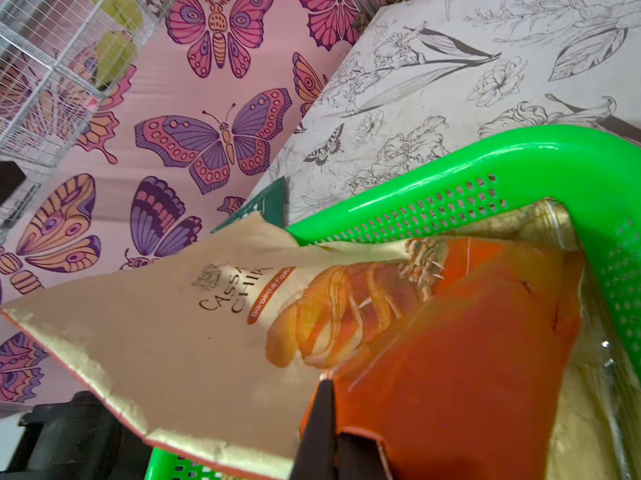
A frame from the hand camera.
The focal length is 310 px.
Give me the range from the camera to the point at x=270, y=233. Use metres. About 0.296 m.
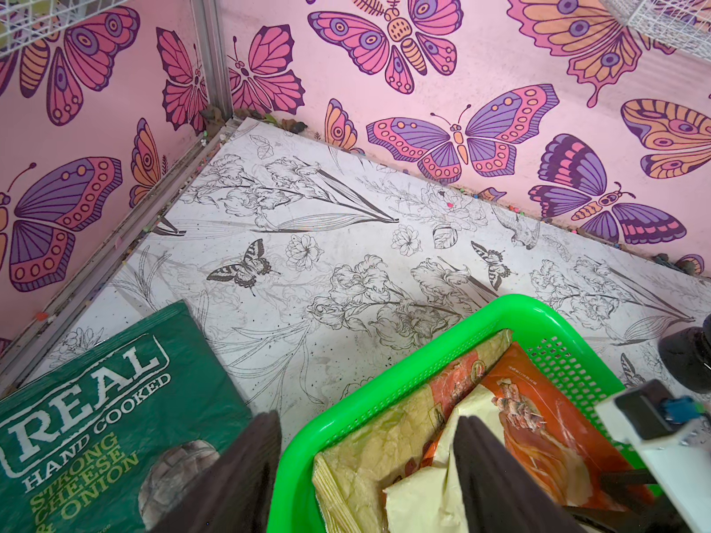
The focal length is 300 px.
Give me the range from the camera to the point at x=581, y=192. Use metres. About 0.569 m.
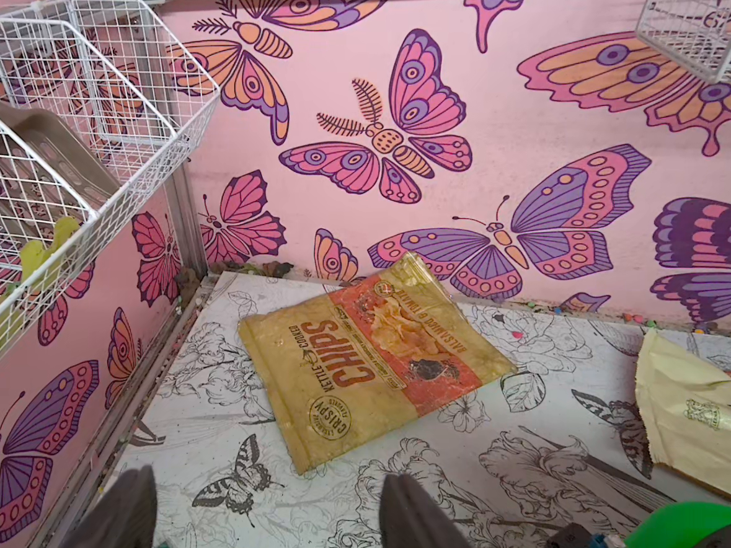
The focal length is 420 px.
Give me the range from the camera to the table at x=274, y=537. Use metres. About 0.390 m.
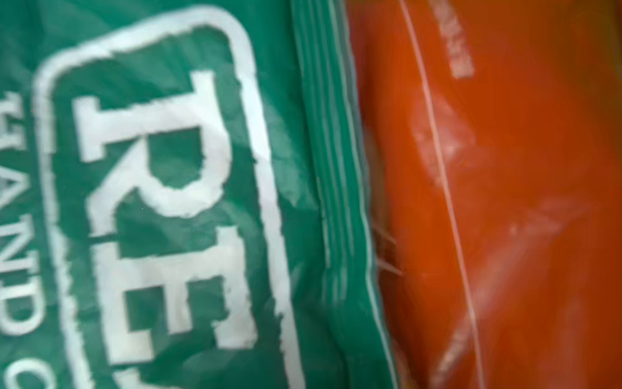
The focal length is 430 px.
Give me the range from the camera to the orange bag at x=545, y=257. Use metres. About 0.092 m.
